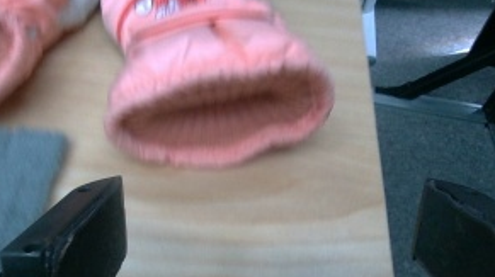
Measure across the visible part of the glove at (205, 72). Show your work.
Actual size: about 8.4 cm
Endpoints: (121, 72), (325, 72)
Size in the image = 325 - 121 = 204 px
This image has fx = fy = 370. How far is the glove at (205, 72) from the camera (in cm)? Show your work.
Distance from the camera = focal length * actual size / size in the image = 370 * 8.4 / 204 = 15.2 cm
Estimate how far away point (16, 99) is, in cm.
20.5
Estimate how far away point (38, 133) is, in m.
0.177
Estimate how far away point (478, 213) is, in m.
0.074
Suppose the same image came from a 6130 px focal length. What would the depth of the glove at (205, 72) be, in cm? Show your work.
Distance from the camera = focal length * actual size / size in the image = 6130 * 8.4 / 204 = 252.4 cm
